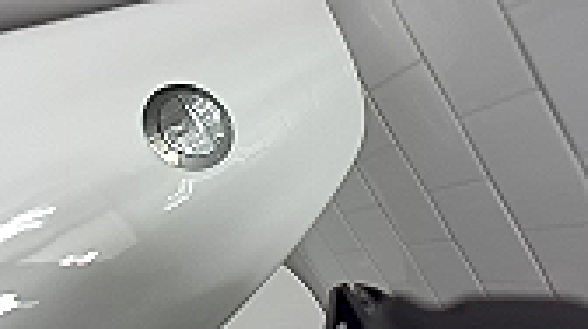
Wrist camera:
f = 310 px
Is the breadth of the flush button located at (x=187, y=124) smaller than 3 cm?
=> No
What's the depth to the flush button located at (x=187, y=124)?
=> Around 0.200 m
